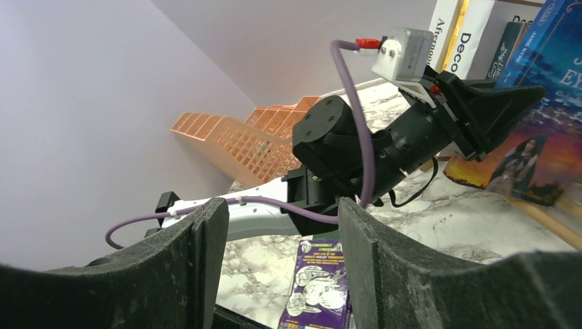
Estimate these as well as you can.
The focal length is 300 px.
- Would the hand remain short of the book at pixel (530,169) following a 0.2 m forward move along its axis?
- No
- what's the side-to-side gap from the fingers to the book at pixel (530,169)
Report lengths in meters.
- Right by 0.285 m
